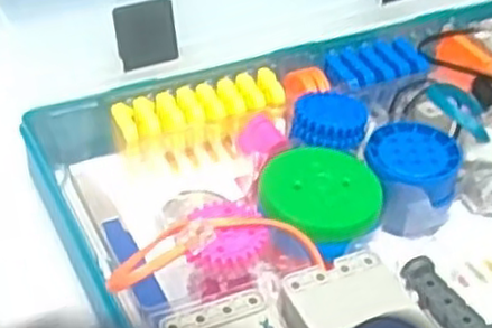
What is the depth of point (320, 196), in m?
0.404
